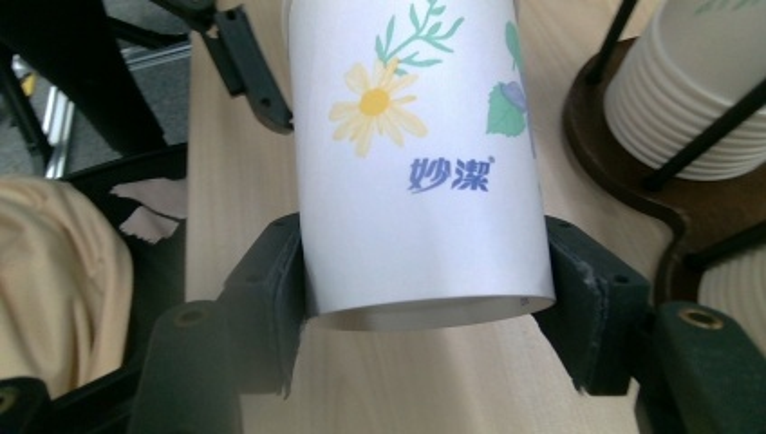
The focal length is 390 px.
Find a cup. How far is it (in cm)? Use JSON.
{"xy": [423, 221], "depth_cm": 6.1}
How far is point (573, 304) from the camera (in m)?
0.072
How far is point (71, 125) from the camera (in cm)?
112.8
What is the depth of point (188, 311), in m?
0.063
